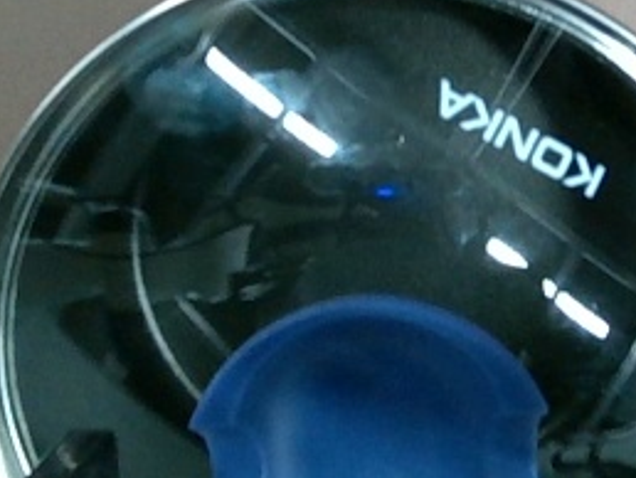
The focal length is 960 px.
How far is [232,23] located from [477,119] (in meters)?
0.05

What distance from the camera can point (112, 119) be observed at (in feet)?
0.64

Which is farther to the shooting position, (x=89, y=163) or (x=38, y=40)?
(x=38, y=40)

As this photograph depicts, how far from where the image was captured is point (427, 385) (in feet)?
0.52

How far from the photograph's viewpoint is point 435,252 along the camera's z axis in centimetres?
19.4

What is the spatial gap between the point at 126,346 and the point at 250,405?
0.06m

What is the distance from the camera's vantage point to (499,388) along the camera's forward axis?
15.6 cm

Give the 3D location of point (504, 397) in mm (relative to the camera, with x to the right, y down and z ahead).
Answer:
(30, 26, 156)

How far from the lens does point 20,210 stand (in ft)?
0.65

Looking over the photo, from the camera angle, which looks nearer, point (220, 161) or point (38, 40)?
point (220, 161)

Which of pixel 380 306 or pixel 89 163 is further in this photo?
pixel 89 163

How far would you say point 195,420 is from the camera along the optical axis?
0.16 meters

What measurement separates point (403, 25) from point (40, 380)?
0.11 m

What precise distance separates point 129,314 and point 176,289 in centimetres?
1.1

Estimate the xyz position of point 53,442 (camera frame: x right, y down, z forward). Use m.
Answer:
(-0.055, 0.042, 0.219)

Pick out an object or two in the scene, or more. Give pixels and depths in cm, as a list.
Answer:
- lid [479,149]: 18.8 cm

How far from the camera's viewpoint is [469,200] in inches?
7.51

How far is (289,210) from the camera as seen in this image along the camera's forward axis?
0.652 ft
